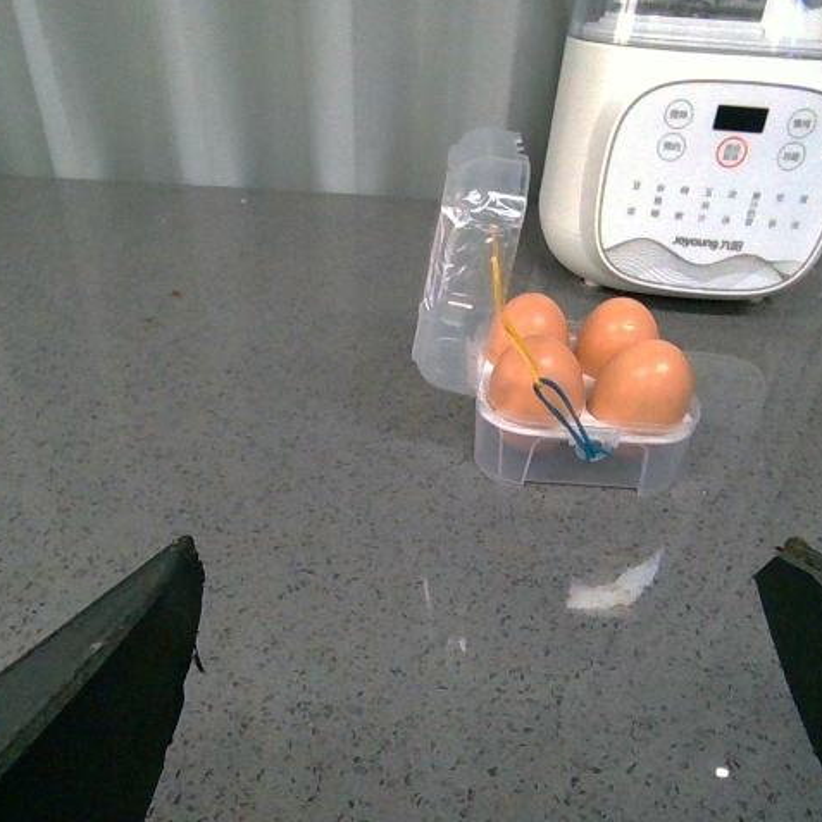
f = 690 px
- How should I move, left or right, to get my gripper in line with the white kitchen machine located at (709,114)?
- right
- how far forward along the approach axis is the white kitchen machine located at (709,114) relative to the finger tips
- about 37.9 centimeters
